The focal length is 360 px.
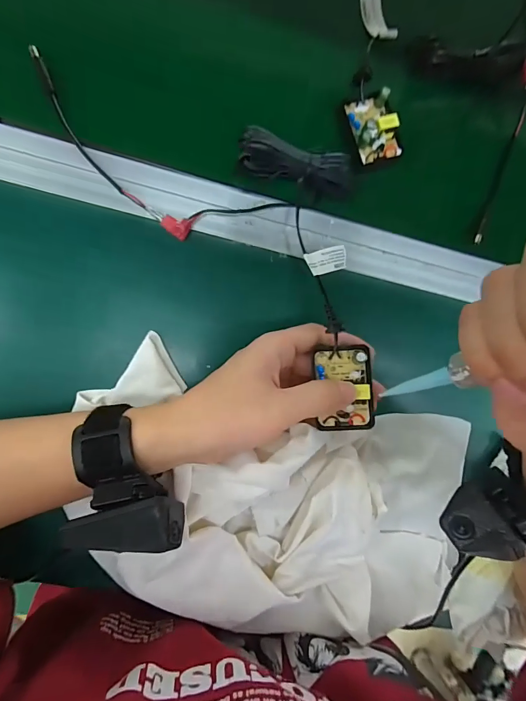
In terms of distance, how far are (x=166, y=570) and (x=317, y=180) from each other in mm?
328

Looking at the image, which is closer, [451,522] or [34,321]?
[451,522]

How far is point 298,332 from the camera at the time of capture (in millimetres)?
252

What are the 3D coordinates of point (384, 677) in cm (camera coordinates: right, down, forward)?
(8.4, 22.7, 25.1)

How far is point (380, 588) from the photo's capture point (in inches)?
12.44

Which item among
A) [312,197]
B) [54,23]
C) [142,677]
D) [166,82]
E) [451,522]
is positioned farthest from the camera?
[166,82]

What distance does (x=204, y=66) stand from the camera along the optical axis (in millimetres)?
531

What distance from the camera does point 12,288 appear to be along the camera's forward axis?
547 mm

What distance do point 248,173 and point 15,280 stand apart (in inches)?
17.60

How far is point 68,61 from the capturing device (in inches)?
17.85

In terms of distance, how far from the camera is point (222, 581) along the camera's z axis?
0.914ft

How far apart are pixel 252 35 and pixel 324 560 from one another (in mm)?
674

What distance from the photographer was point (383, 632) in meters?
0.319

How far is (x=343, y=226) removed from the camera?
0.308m

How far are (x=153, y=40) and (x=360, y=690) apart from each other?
72.8 centimetres

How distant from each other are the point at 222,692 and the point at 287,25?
2.443ft

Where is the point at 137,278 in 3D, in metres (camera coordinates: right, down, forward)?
(-0.244, -0.140, 0.701)

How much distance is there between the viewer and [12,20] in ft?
1.338

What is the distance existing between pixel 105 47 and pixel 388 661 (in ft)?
2.366

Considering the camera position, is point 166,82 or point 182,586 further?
point 166,82

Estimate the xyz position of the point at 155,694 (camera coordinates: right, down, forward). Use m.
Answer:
(-0.063, 0.201, 0.211)

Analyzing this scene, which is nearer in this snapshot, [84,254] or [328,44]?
[328,44]

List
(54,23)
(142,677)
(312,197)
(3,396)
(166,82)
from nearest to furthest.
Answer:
(142,677) < (312,197) < (54,23) < (166,82) < (3,396)
